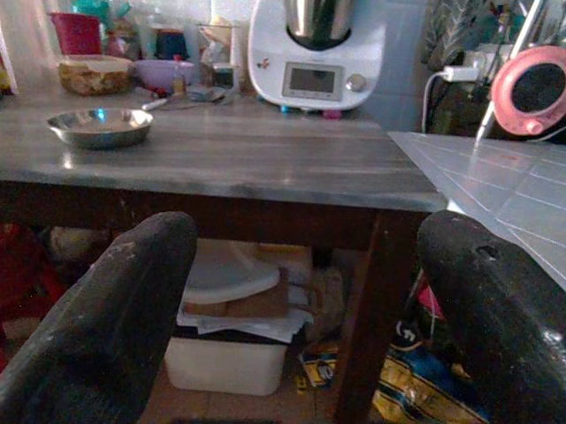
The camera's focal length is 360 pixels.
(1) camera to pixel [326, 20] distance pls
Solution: Approximately 0.700 m.
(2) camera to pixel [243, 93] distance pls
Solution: Approximately 0.883 m.
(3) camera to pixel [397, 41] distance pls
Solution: Approximately 0.879 m.
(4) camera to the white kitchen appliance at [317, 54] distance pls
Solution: Approximately 0.729 m.
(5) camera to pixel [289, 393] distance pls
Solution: Approximately 0.977 m.
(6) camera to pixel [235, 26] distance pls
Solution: Approximately 0.884 m.
